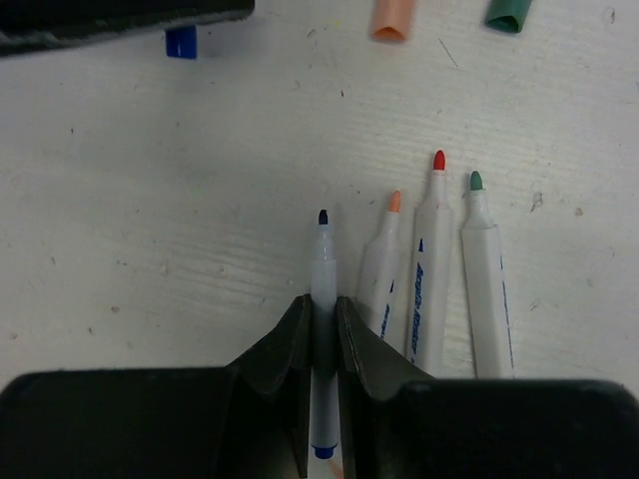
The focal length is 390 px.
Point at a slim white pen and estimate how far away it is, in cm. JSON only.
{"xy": [324, 403], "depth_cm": 13.5}
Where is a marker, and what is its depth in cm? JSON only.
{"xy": [480, 234], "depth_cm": 13.9}
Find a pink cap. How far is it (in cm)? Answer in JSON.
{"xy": [386, 25], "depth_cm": 12.9}
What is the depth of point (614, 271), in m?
0.14
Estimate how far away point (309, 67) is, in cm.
14.3
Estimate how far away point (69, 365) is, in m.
0.17
